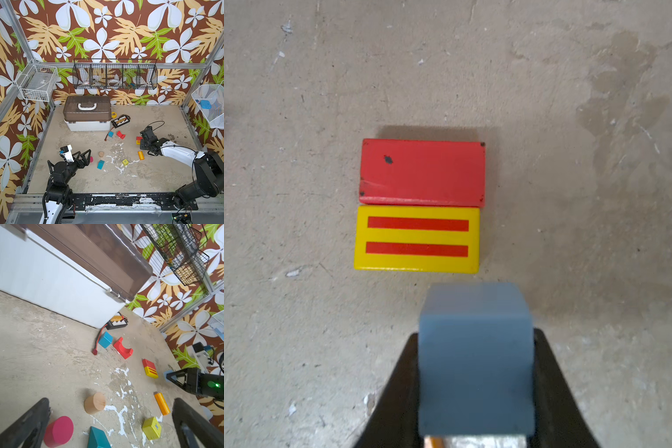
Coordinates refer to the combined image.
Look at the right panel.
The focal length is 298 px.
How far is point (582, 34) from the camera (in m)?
0.164
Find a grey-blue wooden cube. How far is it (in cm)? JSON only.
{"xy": [477, 369], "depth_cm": 7.7}
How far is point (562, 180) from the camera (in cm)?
15.4
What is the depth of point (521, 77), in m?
0.162
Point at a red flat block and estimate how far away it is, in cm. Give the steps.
Position in the image: (423, 172)
Edge pixels: (360, 171), (485, 174)
Span in pixels = sqrt((485 - 360)**2 + (174 - 171)**2) = 125 px
Physical span ~ 6.0 cm
Depth = focal length * physical span / span in pixels = 298 * 6.0 / 125 = 14.3 cm
